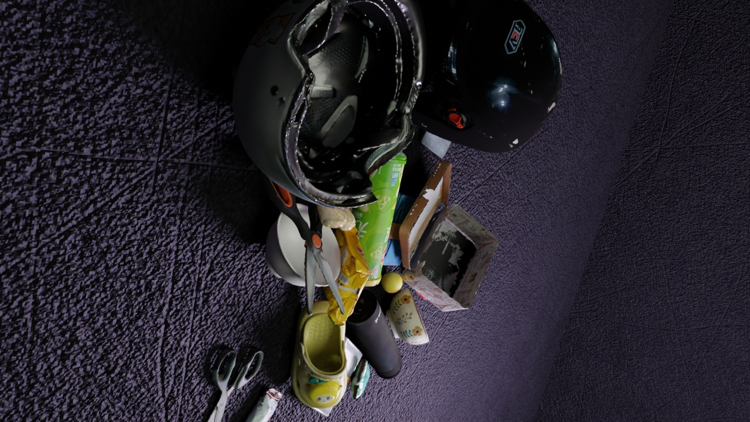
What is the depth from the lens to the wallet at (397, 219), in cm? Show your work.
Edges: (407, 195), (391, 265)
Physical size across the line of sight: about 13.1 cm
Size in pixels = sqrt((407 - 391)^2 + (265 - 195)^2) = 72 px
Focal length: about 540 px
Depth = focal length * physical size / size in pixels = 540 * 13.1 / 72 = 98.2 cm
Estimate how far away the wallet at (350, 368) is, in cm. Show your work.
Edges: (355, 345), (320, 414)
Physical size across the line of sight: about 13.6 cm
Size in pixels = sqrt((355 - 320)^2 + (414 - 345)^2) = 77 px
Depth = focal length * physical size / size in pixels = 540 * 13.6 / 77 = 95.4 cm
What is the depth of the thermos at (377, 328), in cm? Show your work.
Edges: (359, 297), (397, 374)
Physical size across the line of sight: about 16.2 cm
Size in pixels = sqrt((397 - 359)^2 + (374 - 297)^2) = 86 px
Depth = focal length * physical size / size in pixels = 540 * 16.2 / 86 = 101.7 cm
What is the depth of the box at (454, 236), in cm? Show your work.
Edges: (440, 162), (449, 311)
Physical size across the line of sight: about 28.4 cm
Size in pixels = sqrt((449 - 440)^2 + (311 - 162)^2) = 149 px
Depth = focal length * physical size / size in pixels = 540 * 28.4 / 149 = 102.9 cm
